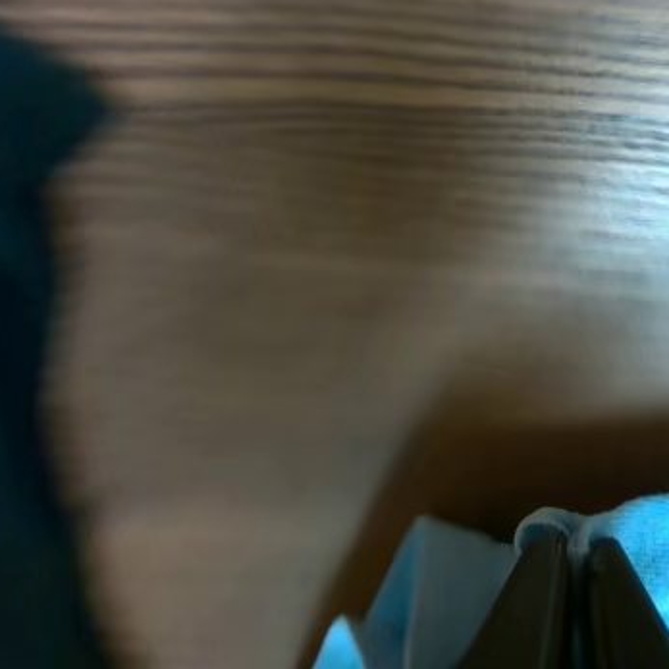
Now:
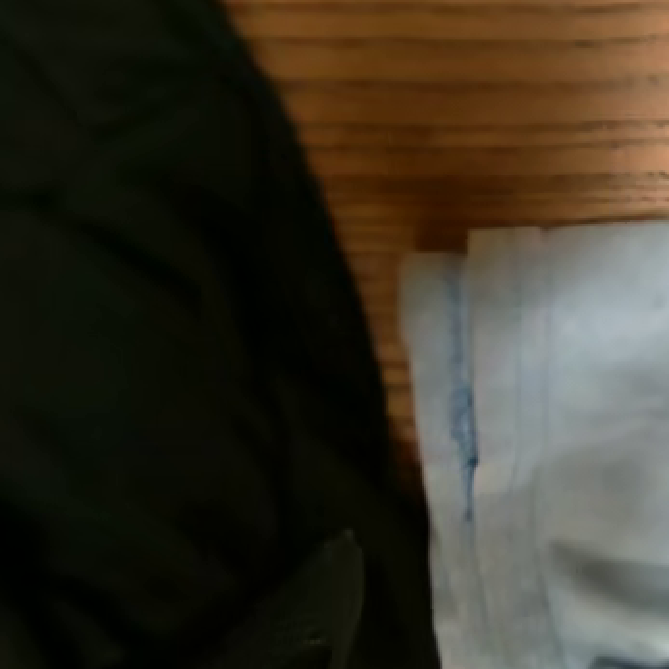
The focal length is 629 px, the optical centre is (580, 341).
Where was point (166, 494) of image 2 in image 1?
out of view
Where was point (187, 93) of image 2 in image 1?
out of view
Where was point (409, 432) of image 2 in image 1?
out of view
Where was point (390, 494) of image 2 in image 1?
out of view
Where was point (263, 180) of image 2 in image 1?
out of view
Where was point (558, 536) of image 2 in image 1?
out of view
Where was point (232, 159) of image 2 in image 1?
out of view
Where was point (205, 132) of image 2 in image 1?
out of view
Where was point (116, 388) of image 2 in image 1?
out of view
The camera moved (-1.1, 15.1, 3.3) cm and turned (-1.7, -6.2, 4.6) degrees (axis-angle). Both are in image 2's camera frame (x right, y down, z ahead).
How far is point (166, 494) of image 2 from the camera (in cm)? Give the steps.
In image 1: out of view, so can't triangulate
Estimated depth ≈ 15.2 cm
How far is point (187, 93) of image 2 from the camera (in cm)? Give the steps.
In image 1: out of view, so can't triangulate
Estimated depth ≈ 13.4 cm
